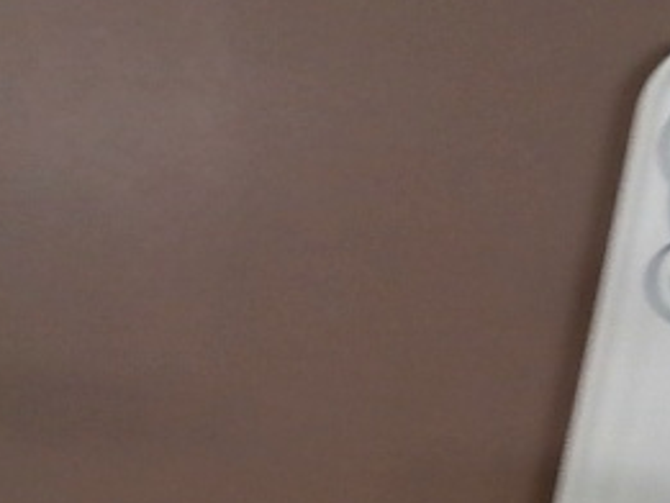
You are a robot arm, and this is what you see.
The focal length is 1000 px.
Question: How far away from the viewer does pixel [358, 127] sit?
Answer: 40.9cm

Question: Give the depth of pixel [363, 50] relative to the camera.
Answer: 40.7cm

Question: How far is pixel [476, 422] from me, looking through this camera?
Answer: 40.8cm

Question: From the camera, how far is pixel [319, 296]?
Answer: 41.4cm

